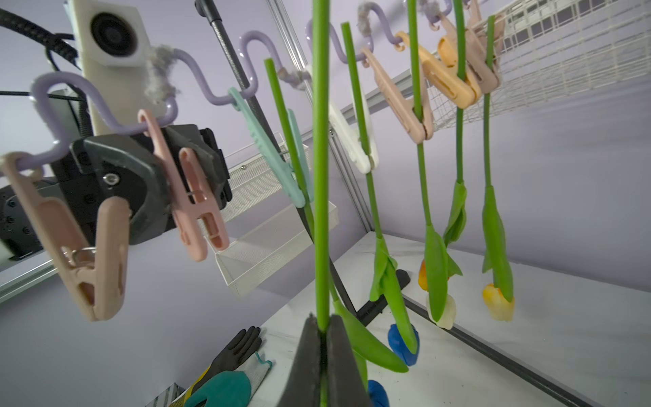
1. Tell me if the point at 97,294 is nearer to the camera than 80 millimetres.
No.
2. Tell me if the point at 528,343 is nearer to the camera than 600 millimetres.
Yes.
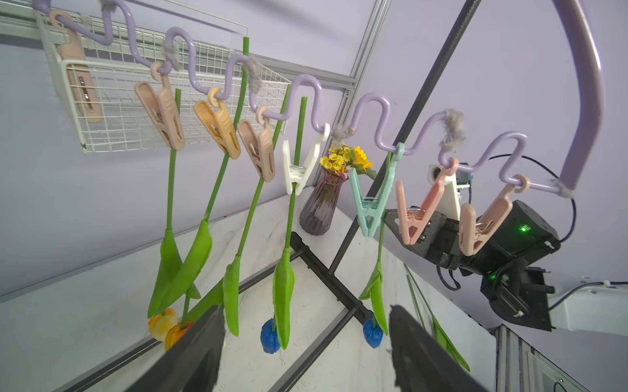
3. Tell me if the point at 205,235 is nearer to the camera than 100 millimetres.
No.
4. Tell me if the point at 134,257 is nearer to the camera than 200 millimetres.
No.
